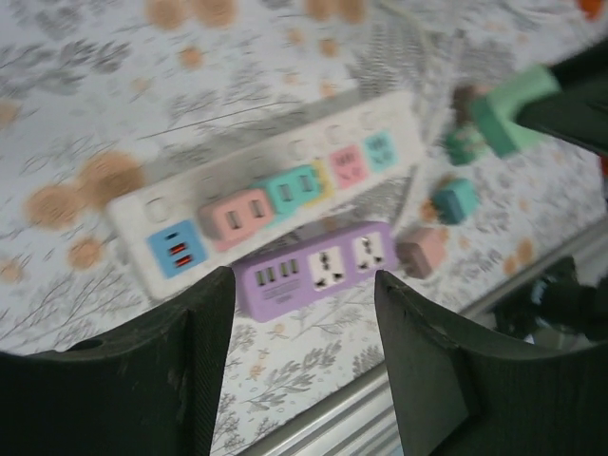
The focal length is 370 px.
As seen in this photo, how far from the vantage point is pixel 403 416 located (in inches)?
4.06

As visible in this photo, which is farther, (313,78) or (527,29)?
(527,29)

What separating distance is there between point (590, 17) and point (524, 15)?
0.667 feet

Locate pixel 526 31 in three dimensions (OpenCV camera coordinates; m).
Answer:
(0.326, -0.284, 0.530)

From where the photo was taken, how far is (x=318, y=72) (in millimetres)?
363

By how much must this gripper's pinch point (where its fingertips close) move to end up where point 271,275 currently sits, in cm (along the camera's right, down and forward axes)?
(-2.5, 2.0, 15.9)

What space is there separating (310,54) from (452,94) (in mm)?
200

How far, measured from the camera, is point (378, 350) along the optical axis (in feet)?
1.33

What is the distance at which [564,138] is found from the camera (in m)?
0.22

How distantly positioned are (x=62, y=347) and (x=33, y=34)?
0.719ft

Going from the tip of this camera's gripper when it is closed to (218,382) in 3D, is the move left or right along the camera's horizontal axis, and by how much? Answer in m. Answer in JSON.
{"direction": "left", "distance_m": 0.028}

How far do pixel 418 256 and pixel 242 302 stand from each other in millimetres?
196

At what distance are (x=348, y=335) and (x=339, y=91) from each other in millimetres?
250

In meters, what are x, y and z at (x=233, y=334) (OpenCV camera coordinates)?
(-0.059, 0.093, 0.325)

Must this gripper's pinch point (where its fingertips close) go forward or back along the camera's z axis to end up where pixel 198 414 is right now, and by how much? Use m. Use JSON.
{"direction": "back", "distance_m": 0.049}

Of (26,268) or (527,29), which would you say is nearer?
(26,268)

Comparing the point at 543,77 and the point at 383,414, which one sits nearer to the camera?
the point at 543,77

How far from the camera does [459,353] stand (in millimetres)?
66

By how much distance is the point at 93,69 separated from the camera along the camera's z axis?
10.66 inches

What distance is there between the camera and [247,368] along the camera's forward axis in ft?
1.09

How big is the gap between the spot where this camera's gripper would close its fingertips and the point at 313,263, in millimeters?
179

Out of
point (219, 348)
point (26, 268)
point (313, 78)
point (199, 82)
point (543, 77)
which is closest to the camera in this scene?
point (219, 348)

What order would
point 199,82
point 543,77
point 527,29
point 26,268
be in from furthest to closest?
1. point 527,29
2. point 199,82
3. point 26,268
4. point 543,77

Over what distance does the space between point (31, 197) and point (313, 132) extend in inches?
8.59

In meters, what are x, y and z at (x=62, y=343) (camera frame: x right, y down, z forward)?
(-0.171, 0.082, 0.264)

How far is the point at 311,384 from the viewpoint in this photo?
364mm

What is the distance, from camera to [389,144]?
368 millimetres
